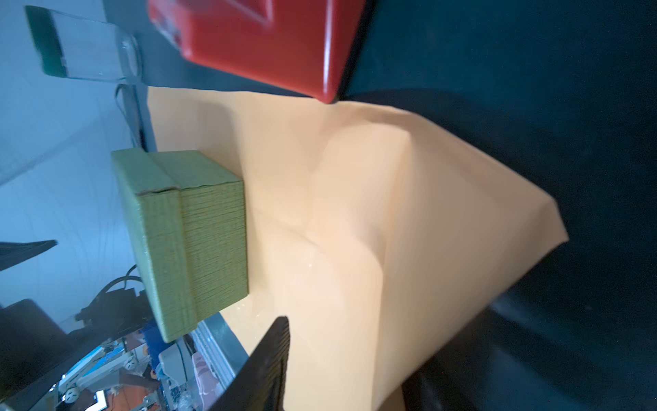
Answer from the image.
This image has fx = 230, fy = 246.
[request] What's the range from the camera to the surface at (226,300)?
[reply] About 228 mm.
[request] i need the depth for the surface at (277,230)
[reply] Roughly 173 mm.
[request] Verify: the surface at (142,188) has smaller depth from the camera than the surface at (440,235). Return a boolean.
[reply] false
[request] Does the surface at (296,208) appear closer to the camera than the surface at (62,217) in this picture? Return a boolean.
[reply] true
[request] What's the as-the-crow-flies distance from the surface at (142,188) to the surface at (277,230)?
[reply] I get 99 mm.
